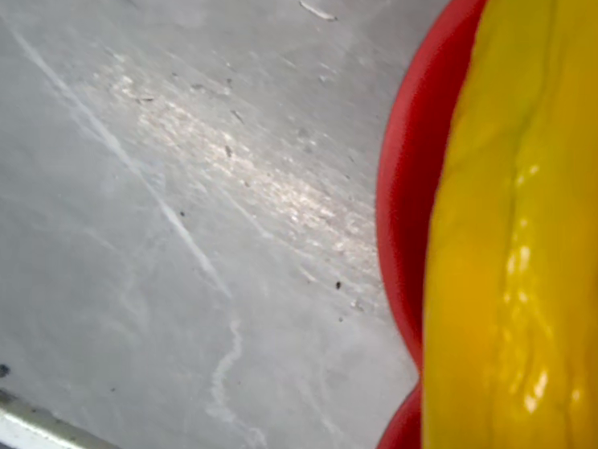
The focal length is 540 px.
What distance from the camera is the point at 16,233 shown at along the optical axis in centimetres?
17.3

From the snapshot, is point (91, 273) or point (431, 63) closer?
point (431, 63)

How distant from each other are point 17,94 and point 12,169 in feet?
0.057

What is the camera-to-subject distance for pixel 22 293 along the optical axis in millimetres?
178

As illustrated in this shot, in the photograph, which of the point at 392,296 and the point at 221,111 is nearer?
the point at 392,296

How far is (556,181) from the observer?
62 mm

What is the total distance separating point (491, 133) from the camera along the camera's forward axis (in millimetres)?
67

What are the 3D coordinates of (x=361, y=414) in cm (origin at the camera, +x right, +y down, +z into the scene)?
(1.8, 5.1, 16.1)

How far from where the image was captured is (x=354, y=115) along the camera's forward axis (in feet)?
0.453

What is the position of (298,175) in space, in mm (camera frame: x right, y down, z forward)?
(1, -11, 147)

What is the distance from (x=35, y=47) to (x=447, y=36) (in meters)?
0.110

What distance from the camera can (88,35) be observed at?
153 mm

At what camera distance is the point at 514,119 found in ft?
0.213

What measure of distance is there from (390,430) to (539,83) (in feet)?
0.217

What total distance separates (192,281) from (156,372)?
0.093ft

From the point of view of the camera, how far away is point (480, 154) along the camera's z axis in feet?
0.220

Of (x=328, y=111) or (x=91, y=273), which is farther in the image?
(x=91, y=273)

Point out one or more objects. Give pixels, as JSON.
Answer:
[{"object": "yellow banana", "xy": [544, 262]}]
